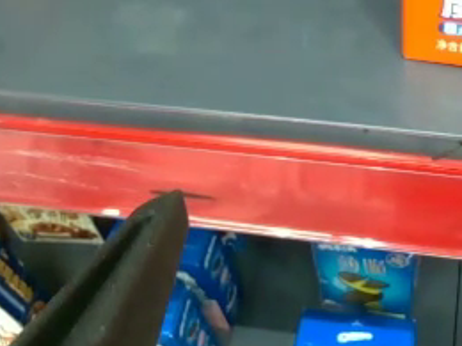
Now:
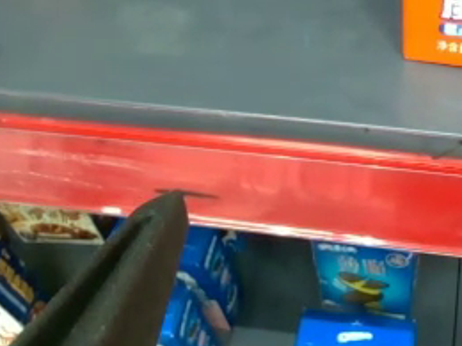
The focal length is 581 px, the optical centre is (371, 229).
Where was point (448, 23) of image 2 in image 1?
[448, 23]
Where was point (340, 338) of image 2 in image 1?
[340, 338]
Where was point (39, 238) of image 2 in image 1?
[39, 238]
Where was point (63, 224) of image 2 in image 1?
[62, 223]
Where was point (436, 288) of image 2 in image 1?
[436, 288]
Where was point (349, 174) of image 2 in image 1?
[347, 176]
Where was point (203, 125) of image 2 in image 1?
[200, 125]
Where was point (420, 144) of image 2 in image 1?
[419, 145]
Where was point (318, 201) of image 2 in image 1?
[317, 202]
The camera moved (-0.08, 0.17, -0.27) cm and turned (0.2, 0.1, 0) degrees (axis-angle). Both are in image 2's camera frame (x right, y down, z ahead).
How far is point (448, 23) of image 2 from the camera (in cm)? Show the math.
Same point in image 1: (448, 23)
Lens distortion: small
Corrected for the turn = (448, 23) rotated by (-0.2, -0.1, 0) degrees = (447, 25)
Parallax in y = 25 - 23 = 2 px, too small to triangulate
Depth by eye ≈ 22.8 cm
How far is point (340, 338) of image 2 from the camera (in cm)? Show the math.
Same point in image 1: (340, 338)
Lens distortion: small
Corrected for the turn = (340, 338) rotated by (-0.2, -0.1, 0) degrees = (339, 340)
Parallax in y = 340 - 338 = 2 px, too small to triangulate
Depth by eye ≈ 48.4 cm
